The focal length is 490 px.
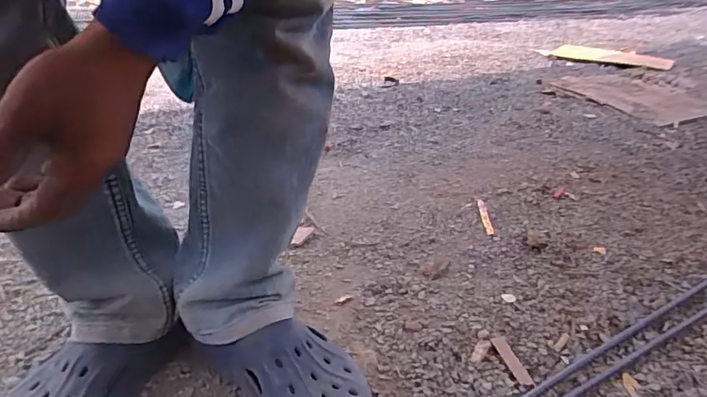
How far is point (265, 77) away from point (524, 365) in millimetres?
448

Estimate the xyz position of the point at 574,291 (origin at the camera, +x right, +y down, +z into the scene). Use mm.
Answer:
(322, 136, 699)

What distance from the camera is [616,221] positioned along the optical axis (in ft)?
2.770

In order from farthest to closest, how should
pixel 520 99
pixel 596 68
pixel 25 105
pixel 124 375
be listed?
1. pixel 596 68
2. pixel 520 99
3. pixel 124 375
4. pixel 25 105

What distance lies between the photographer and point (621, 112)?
1.320 m

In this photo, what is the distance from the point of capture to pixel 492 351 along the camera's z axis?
0.608 metres

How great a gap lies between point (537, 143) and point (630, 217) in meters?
0.339

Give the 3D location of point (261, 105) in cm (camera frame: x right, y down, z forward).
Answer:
(-8.3, -8.4, 44.8)

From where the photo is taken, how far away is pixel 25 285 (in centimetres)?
71.8

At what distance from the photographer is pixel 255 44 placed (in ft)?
1.413

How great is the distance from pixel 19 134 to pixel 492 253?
65.4 cm

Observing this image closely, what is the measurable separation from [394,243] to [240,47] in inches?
18.21

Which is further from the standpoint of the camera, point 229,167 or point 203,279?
point 203,279

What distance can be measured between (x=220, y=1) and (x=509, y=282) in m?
0.563

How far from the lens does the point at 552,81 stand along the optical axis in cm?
163.1

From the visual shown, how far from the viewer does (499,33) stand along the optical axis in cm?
248.3

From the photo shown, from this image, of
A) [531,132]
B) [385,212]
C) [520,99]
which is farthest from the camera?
[520,99]

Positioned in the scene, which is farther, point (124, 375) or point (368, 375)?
point (368, 375)

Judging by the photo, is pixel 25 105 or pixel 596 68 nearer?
pixel 25 105

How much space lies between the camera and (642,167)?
3.327 feet

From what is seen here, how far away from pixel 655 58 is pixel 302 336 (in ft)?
6.051

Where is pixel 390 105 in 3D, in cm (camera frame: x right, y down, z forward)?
(11.0, -27.5, 144.1)

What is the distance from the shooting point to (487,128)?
4.151ft
